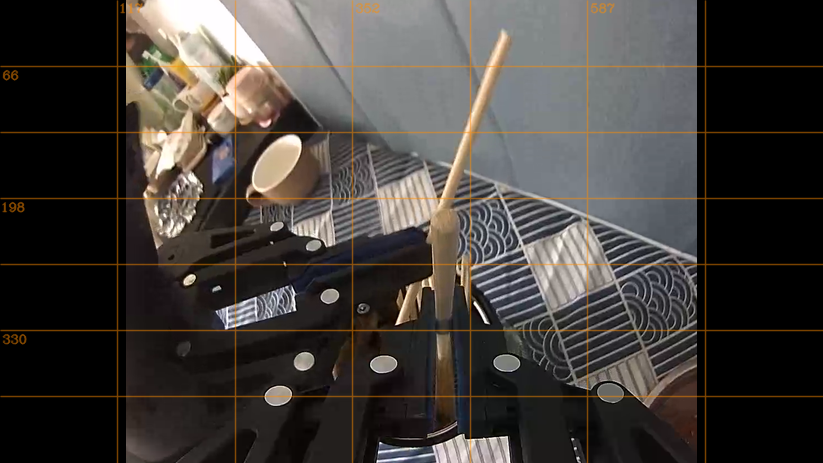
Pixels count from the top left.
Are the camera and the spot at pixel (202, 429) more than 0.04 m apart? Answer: yes
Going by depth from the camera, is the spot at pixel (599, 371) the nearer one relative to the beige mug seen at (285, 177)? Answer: yes
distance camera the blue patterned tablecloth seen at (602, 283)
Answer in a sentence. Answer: The scene depth at the blue patterned tablecloth seen at (602, 283) is 0.287 m.
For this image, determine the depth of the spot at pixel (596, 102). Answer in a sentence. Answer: The camera sees the spot at pixel (596, 102) at a depth of 0.182 m.
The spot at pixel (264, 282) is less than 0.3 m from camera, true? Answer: yes
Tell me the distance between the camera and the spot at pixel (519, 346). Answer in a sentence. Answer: The spot at pixel (519, 346) has a depth from the camera of 0.294 m.
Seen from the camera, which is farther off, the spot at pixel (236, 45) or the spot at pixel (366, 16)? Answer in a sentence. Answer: In terms of distance to the camera, between the spot at pixel (236, 45) and the spot at pixel (366, 16) the larger belongs to the spot at pixel (236, 45).
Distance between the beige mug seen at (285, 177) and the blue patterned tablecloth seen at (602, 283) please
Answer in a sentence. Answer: The 3D distance between the beige mug seen at (285, 177) and the blue patterned tablecloth seen at (602, 283) comes to 0.408 m.
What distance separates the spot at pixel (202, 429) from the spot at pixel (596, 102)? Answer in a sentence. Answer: The segment joining the spot at pixel (202, 429) and the spot at pixel (596, 102) has a length of 0.255 m.
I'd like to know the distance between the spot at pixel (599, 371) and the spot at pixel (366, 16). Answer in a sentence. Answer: A string stretched from the spot at pixel (599, 371) to the spot at pixel (366, 16) would measure 0.369 m.
